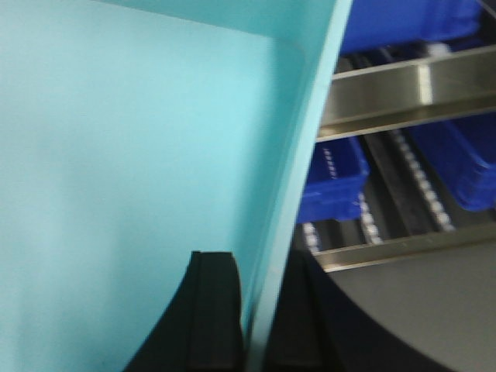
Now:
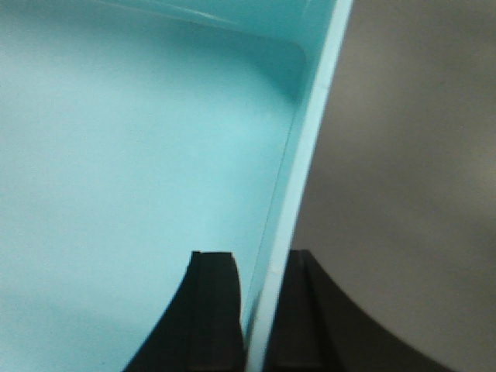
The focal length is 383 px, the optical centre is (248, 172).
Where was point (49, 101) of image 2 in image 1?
[58, 116]
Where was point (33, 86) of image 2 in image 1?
[41, 101]
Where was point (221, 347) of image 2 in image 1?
on the gripper
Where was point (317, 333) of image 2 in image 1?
on the gripper
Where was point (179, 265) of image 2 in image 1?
hidden
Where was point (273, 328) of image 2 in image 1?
on the gripper
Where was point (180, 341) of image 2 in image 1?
on the gripper
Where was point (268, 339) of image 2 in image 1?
on the gripper
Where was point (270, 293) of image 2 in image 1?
on the gripper
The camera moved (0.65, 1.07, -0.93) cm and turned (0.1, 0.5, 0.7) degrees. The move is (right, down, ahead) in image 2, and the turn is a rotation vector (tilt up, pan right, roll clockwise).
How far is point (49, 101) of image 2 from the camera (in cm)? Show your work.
Match in image 1: (58, 116)
Lens distortion: small
With the camera's turn undone = (58, 116) rotated by (-0.1, -0.5, -0.7) degrees = (53, 119)
Shift in y = 119 − 101 = 18 px
Pixels from centre = 119 − 172 = -53 px
Depth = (focal length × move down − pixels from centre × move ahead) ÷ shift = (383 × 1.07 − (-53) × (-0.93)) ÷ 18 = (409.81 − 49.29) ÷ 18 = 360.52 ÷ 18 = 20.0 cm
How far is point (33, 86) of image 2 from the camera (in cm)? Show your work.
Match in image 1: (41, 101)
Lens distortion: small
With the camera's turn undone = (41, 101) rotated by (-0.1, -0.5, -0.7) degrees = (36, 104)
Shift in y = 104 − 86 = 18 px
Pixels from centre = 104 − 172 = -68 px
Depth = (focal length × move down − pixels from centre × move ahead) ÷ shift = (383 × 1.07 − (-68) × (-0.93)) ÷ 18 = (409.81 − 63.24) ÷ 18 = 346.57 ÷ 18 = 19.3 cm
